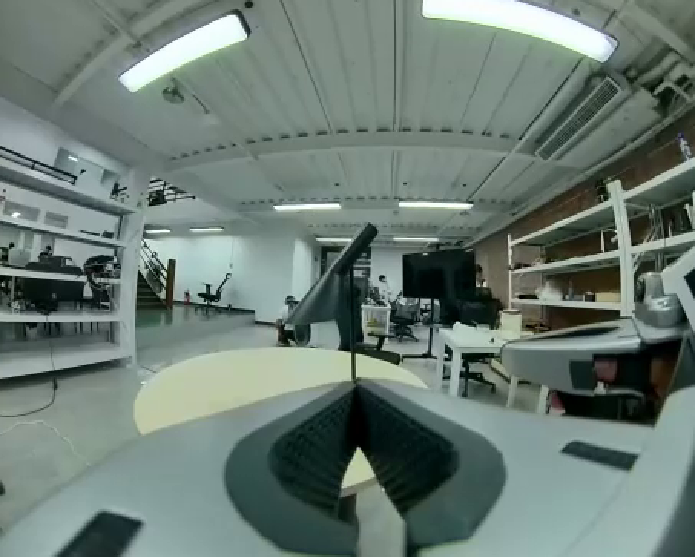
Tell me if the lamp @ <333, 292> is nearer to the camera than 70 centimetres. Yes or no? yes
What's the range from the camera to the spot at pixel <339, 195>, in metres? Approximately 4.554 metres.
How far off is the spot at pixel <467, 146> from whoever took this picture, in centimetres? Depth: 232.2 centimetres.
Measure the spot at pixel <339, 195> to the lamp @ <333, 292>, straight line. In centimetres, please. Around 432.8 centimetres.
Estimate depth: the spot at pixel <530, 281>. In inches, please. About 134.8 inches from the camera.
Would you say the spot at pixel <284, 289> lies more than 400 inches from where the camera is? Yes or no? no
